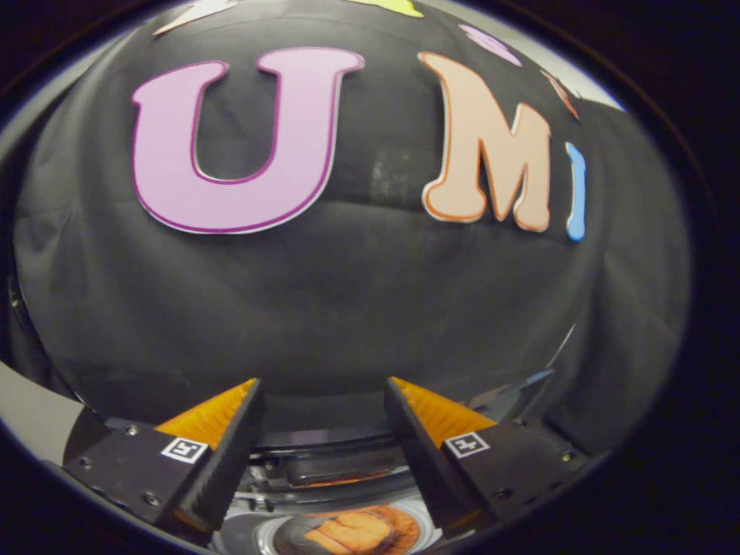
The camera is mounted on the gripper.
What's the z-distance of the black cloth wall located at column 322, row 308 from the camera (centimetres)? approximately 33.4 centimetres
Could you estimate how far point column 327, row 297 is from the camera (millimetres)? approximately 329 millimetres
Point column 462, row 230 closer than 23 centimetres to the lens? no
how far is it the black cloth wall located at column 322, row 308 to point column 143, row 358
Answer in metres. approximately 0.359 metres
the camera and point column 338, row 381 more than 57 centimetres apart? no
